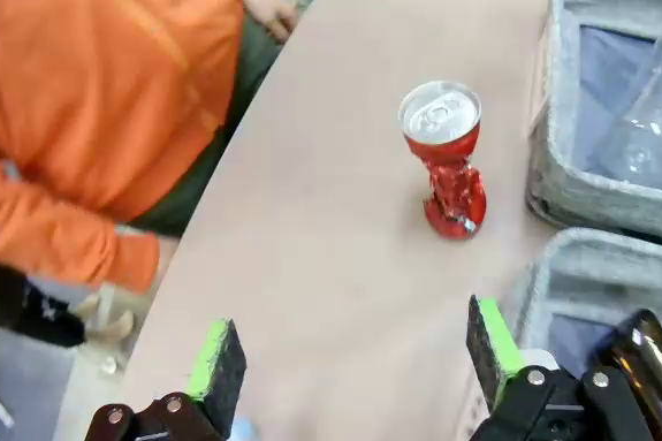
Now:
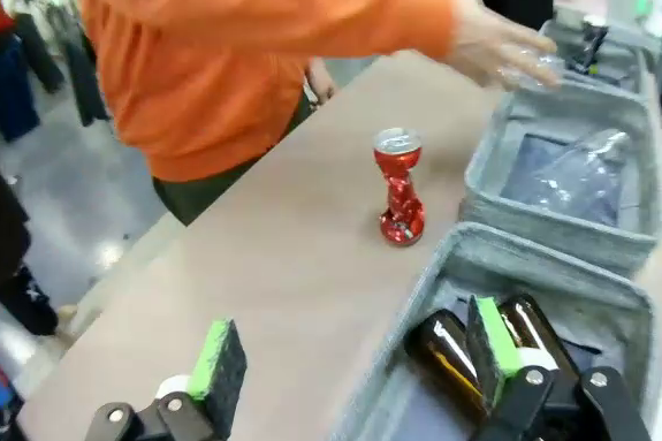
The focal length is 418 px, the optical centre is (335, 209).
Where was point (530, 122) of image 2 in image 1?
[582, 8]
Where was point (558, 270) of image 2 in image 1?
out of view
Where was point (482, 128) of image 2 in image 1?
[519, 22]
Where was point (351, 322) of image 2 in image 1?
[419, 373]
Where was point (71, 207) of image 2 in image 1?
hidden
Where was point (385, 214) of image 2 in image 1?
[430, 201]
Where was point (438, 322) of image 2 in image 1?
hidden
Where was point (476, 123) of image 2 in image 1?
[509, 16]
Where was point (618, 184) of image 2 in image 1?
out of view
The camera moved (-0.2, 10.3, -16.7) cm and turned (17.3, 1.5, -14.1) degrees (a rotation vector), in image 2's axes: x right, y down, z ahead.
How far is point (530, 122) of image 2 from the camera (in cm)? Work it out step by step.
Match in image 1: (582, 8)
Lens distortion: too large to triangulate
Depth by eye ≈ 59.5 cm
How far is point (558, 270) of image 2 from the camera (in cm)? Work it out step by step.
Match in image 1: out of view, so can't triangulate
Depth by eye ≈ 35.1 cm
